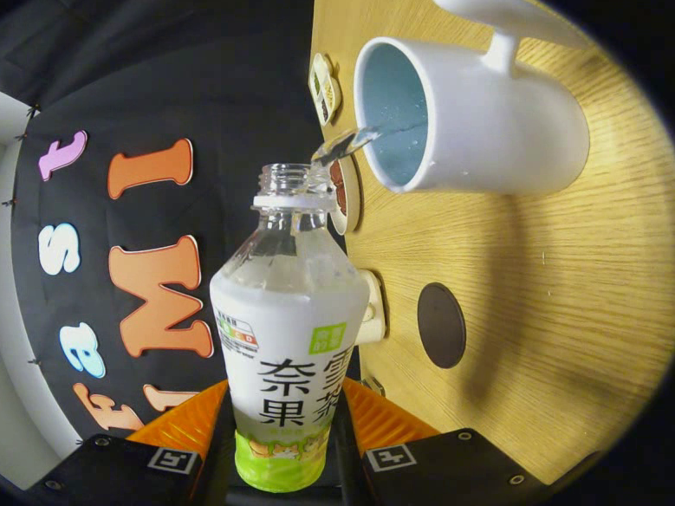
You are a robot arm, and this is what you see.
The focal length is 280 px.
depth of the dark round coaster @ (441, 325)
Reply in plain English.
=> It's 28.7cm away.
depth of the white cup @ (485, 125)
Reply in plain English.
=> It's 7.1cm away.
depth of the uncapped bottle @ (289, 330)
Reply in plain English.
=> It's 8.2cm away.
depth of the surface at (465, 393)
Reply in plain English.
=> It's 24.0cm away.
